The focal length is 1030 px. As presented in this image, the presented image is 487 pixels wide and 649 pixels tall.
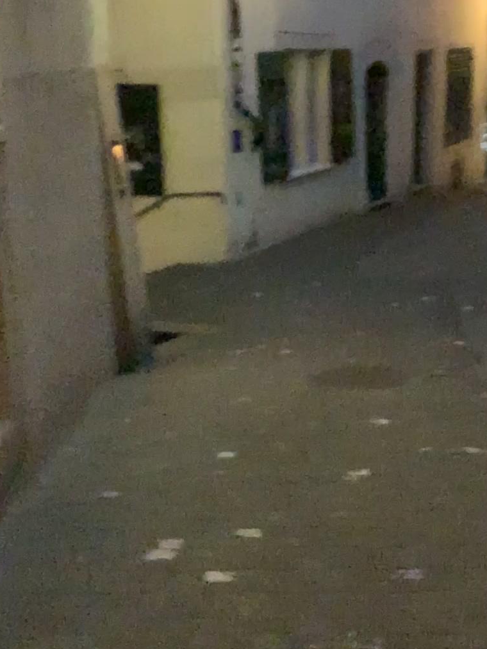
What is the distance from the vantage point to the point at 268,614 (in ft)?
10.7

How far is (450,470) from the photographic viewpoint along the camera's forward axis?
470cm

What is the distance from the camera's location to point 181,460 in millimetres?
4884

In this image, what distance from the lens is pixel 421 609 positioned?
129 inches

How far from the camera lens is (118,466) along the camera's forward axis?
15.9ft

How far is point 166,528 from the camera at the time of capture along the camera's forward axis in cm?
404

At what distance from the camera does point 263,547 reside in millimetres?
3828
